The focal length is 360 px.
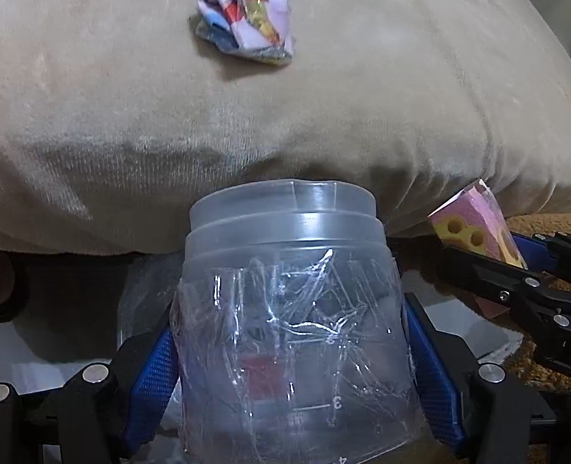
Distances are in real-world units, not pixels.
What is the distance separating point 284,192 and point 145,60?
0.12 metres

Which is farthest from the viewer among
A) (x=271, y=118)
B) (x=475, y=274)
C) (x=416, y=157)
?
(x=416, y=157)

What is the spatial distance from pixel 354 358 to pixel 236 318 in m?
0.03

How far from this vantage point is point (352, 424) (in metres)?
0.07

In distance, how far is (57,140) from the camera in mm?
136

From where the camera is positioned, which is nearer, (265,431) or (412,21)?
(265,431)

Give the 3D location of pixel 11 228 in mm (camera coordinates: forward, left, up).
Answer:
(169, 160, -1)

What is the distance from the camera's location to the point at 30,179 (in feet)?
0.46

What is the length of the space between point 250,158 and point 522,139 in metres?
0.28

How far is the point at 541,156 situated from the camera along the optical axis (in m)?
0.31

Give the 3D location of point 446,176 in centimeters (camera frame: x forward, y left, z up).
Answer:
(25.7, -12.2, 4.2)

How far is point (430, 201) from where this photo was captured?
28.6cm

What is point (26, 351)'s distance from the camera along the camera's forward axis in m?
0.44

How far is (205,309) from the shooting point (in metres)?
0.08

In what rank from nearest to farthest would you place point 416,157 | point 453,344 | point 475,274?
point 453,344, point 475,274, point 416,157

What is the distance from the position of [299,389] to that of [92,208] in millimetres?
160

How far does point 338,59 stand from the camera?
20.4 cm

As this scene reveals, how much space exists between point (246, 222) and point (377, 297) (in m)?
0.04

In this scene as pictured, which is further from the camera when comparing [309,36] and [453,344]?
[309,36]

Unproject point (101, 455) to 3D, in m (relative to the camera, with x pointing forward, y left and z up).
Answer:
(0.051, 0.033, -0.041)

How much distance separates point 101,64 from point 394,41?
0.20 meters

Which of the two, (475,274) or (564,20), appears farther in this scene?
(564,20)

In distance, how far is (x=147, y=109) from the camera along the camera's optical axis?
0.498 feet
